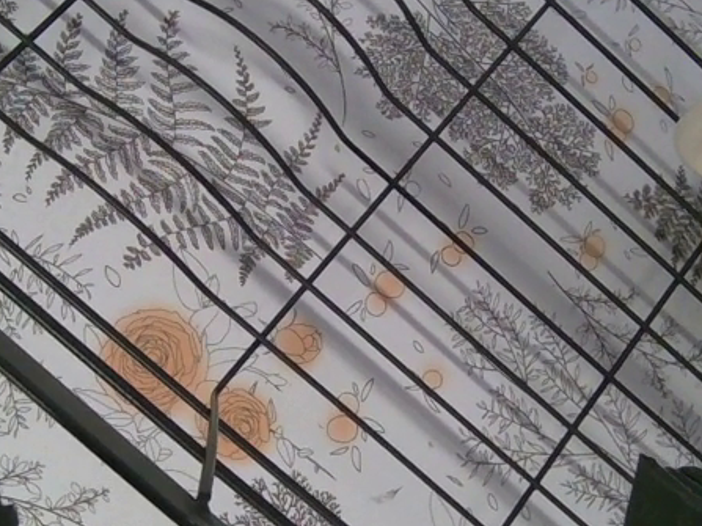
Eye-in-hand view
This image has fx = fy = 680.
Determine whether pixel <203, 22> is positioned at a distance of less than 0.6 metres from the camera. yes
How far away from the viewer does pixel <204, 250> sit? roughly 0.266 metres
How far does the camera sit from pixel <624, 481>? roughly 0.295 metres
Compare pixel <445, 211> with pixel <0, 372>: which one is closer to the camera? pixel <0, 372>
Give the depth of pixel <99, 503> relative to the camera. roughly 0.248 metres
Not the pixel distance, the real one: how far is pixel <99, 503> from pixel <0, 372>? roughly 0.061 metres
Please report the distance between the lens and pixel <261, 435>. roughly 0.264 metres
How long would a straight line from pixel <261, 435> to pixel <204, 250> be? roughly 0.076 metres
